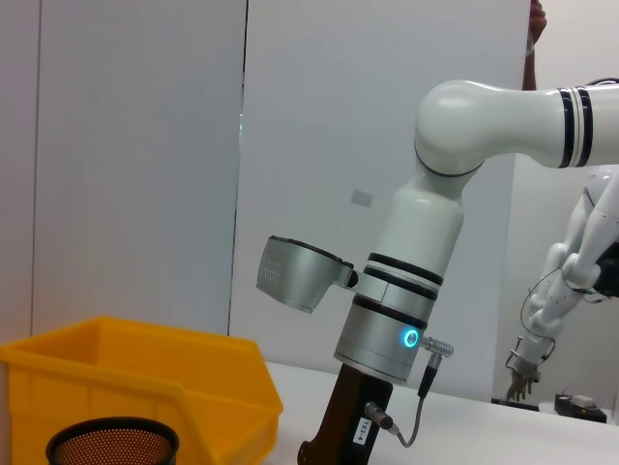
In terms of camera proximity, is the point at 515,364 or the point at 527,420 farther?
the point at 515,364

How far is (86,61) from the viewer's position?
591 millimetres

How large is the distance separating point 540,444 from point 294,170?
19.35 inches

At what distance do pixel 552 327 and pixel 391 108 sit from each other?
1.356m

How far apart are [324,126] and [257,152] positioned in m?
0.113

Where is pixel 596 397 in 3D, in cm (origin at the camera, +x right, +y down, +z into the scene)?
(117.5, 65.0, 238.4)

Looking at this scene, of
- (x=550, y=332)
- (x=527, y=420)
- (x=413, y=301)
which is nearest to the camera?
(x=413, y=301)

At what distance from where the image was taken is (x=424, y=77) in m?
0.833

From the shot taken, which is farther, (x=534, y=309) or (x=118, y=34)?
(x=534, y=309)

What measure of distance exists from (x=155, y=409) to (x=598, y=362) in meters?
2.335

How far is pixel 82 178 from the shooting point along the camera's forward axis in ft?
1.965

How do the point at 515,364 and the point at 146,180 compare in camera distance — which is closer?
the point at 146,180

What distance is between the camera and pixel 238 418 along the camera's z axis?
57.6 centimetres

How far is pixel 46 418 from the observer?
49.7 centimetres

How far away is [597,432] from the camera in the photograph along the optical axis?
2.346ft

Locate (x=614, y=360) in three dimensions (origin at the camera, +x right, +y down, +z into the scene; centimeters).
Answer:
(123.2, 49.6, 235.2)

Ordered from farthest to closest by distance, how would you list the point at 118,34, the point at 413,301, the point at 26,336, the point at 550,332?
the point at 550,332, the point at 118,34, the point at 26,336, the point at 413,301

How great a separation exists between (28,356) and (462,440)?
1.520 feet

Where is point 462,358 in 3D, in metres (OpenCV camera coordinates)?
(0.225, 0.173, 0.832)

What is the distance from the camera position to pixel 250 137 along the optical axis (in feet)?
3.002

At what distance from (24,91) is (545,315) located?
177.6cm

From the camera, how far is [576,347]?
240.0 cm

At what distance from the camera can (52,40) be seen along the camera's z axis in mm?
547
